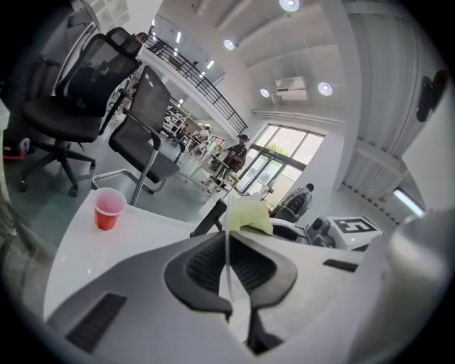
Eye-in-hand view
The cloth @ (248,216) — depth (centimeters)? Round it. 13 centimetres
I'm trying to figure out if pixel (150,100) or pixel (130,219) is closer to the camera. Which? pixel (130,219)
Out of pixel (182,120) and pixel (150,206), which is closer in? pixel (150,206)
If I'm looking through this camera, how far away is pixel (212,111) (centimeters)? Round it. 497 centimetres
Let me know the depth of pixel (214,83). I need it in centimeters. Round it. 430 centimetres
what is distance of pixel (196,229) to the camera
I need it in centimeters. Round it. 34 centimetres
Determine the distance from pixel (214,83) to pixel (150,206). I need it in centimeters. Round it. 613 centimetres
